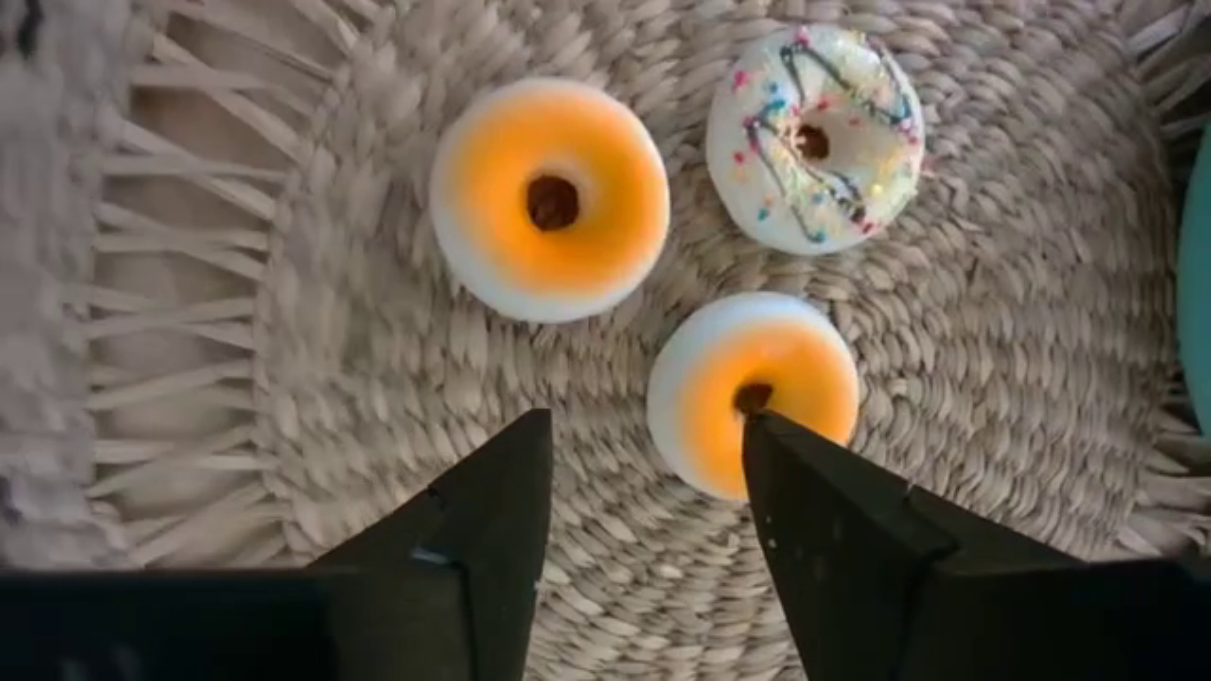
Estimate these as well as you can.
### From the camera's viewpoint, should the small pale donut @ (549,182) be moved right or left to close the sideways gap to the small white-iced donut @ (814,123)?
right

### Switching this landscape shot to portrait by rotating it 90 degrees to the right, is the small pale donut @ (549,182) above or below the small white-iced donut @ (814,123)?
above

